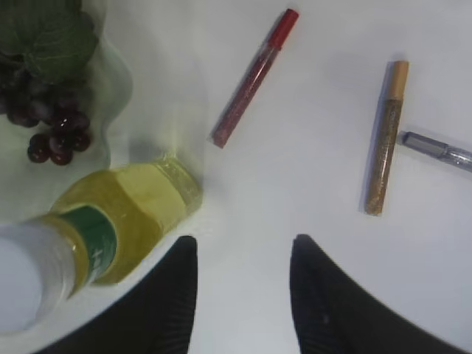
Splitting the image with a vertical line between the red stick at (x=254, y=73) and the gold stick at (x=387, y=140), is the gold stick at (x=387, y=140) in the right or left part?
Answer:
Right
Should an alarm that triggers when the grape at (x=57, y=141) is left of the gripper in the camera view stay silent?
Answer:
No
In which direction, leftward or rightward from the camera, would a sideways sweep of the grape at (x=57, y=141) bring it into contact with the gold stick at (x=387, y=140)?
Answer:
Rightward
Seen from the camera, does reaching the red stick at (x=254, y=73) from its left put the hand between the bottle at (x=125, y=221) and the red stick at (x=254, y=73)?
Answer:
Yes
With only the camera's flash lighting them and equally reflective surfaces, which should I tell someone will look brighter, the red stick at (x=254, y=73) or the bottle at (x=125, y=221)?
Answer:
The bottle
